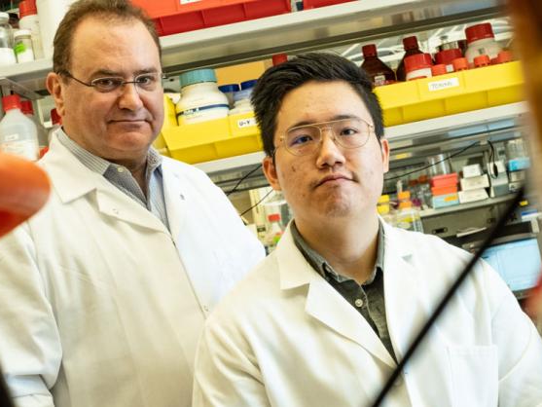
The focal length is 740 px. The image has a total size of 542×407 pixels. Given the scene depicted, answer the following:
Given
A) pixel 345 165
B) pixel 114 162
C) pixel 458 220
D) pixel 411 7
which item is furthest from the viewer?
pixel 458 220

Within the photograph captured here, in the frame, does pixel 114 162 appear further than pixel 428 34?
No

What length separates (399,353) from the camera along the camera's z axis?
1.23m

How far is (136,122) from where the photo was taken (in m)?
1.52

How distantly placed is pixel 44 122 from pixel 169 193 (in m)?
1.22

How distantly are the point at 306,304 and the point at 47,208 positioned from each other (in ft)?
1.99

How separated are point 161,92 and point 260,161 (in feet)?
1.99

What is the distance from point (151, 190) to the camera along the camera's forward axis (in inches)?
65.3

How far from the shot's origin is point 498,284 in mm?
1323

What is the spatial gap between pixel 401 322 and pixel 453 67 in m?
1.10

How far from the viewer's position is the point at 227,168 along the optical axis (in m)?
2.14

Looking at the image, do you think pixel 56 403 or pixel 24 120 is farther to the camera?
pixel 24 120

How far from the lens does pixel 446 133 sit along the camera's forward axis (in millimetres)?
2396

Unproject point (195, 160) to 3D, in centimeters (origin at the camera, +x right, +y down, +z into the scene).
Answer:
(-22, -13, 216)

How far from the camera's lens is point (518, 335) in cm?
129

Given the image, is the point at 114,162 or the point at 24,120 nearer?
the point at 114,162

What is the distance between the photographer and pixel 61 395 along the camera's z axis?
1.43m

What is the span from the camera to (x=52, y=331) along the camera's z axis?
1.38 m

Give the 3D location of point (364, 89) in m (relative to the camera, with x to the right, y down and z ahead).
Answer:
(0.19, -0.23, 1.49)

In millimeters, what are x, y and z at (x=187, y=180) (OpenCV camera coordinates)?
(-199, -54, 1754)

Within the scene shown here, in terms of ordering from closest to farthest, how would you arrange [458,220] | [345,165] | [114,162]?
[345,165]
[114,162]
[458,220]

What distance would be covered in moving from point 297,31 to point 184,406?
48.9 inches

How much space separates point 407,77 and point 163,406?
4.07 ft
